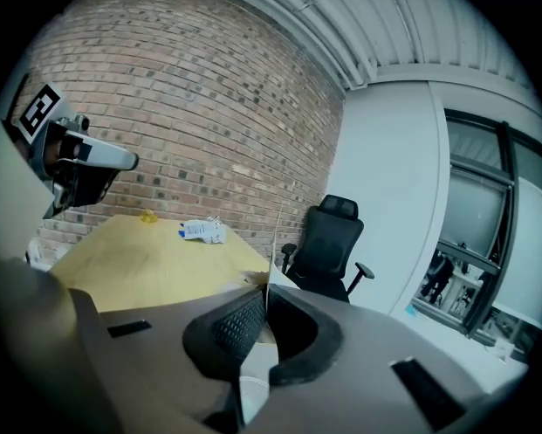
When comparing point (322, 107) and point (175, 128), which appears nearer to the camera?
point (175, 128)

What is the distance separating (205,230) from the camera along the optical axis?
1.411ft

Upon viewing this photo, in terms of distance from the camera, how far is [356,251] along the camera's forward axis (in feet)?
3.553

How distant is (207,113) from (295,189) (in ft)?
2.755

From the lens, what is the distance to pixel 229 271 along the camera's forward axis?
0.346 m

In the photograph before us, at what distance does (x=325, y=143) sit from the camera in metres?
1.198

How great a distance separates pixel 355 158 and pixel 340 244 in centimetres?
89.5

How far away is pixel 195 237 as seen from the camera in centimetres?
41.8

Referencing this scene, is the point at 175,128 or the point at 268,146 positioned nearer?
the point at 175,128

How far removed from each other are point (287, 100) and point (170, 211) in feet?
3.575

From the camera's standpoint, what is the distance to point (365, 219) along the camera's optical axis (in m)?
1.060

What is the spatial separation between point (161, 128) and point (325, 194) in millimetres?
1492

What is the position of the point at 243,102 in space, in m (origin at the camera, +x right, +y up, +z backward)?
(-0.165, 0.689, -0.638)

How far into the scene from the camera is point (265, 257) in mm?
1114

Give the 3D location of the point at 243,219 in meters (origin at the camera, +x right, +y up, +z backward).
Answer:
(-0.189, -0.018, -0.878)

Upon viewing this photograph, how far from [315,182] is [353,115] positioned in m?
1.002

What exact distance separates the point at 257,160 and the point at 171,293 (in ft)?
2.673

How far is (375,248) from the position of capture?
958 mm

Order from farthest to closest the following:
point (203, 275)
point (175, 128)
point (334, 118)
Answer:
point (334, 118)
point (175, 128)
point (203, 275)

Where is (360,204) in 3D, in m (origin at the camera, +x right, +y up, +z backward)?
(0.849, 0.118, -1.104)

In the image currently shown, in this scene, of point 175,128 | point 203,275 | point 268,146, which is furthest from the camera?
point 268,146

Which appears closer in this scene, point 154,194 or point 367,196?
point 154,194

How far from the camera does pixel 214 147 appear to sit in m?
0.638
